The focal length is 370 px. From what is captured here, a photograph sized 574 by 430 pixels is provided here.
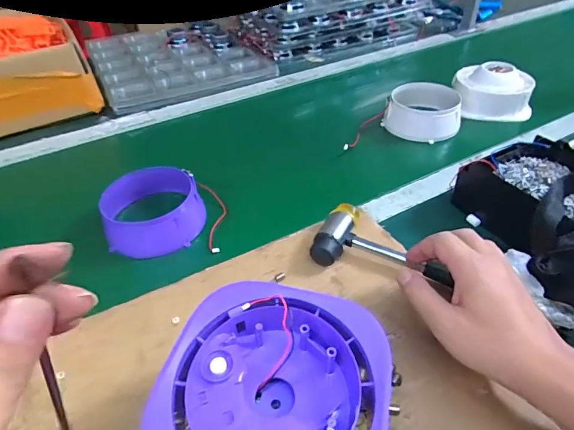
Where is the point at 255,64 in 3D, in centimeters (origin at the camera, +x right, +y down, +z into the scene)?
(-7.2, -34.0, 84.6)

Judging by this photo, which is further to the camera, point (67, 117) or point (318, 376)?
point (67, 117)

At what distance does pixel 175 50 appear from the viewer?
0.939 metres

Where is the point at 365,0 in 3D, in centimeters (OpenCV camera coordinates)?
(19.1, -52.2, 91.1)

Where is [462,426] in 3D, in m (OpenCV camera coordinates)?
(0.136, 0.164, 0.289)

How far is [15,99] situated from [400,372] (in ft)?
2.449

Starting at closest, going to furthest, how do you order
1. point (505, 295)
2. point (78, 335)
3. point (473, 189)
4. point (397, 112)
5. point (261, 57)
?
point (505, 295), point (78, 335), point (473, 189), point (397, 112), point (261, 57)

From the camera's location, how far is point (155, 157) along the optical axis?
0.989 meters

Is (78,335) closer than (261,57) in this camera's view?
Yes

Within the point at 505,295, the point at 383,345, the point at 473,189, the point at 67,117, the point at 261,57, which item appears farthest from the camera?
the point at 261,57

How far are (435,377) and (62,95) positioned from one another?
0.749m

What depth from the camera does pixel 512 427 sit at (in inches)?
11.28

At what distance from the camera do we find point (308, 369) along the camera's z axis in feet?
0.874

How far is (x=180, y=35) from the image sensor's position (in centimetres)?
97.4

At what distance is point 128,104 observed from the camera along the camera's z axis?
0.734 meters

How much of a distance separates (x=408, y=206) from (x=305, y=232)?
0.148 meters

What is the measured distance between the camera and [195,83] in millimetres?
798

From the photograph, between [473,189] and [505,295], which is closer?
[505,295]

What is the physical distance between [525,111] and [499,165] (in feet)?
0.936

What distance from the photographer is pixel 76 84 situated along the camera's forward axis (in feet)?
2.276

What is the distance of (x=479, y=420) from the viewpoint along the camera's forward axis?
0.290 meters

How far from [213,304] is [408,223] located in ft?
1.026

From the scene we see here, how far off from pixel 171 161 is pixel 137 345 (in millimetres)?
748
